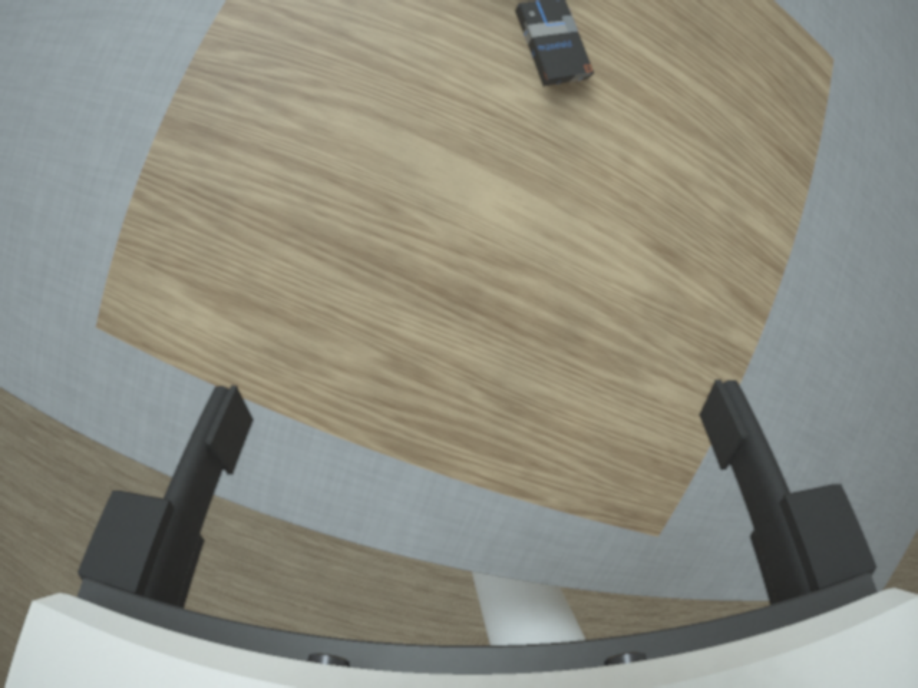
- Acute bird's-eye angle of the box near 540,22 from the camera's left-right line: 73°
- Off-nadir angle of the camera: 13°
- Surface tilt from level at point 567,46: 0°
